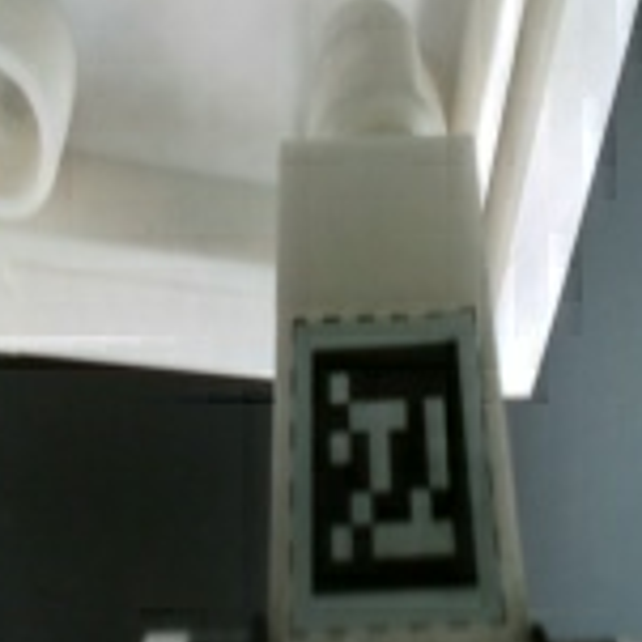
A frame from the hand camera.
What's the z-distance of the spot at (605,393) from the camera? 275 mm
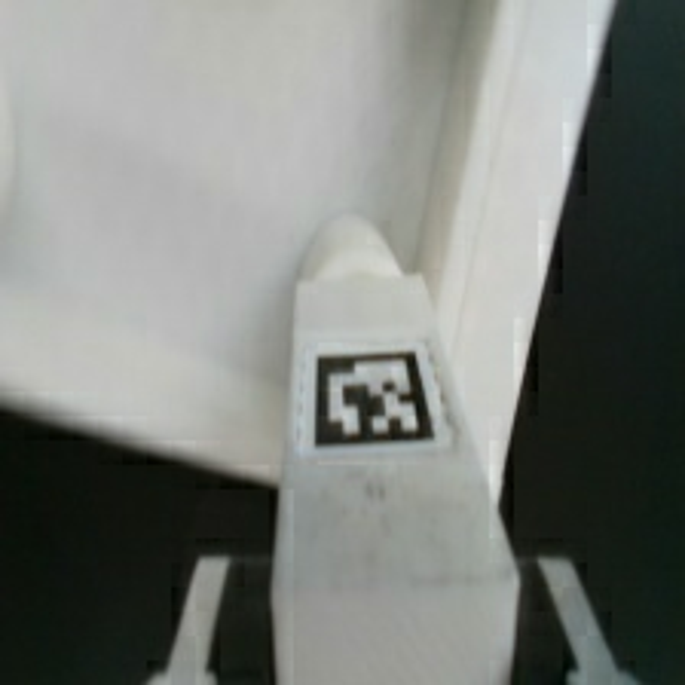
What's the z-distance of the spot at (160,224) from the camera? 142 mm
